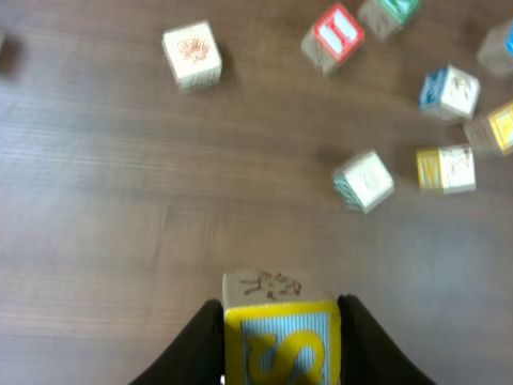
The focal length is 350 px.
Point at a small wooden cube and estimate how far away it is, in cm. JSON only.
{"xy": [282, 313], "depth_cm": 8.0}
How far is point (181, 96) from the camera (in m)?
0.254
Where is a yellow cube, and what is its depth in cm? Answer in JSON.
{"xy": [446, 162], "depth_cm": 26.6}
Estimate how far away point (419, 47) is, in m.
0.293
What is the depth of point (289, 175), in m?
0.273
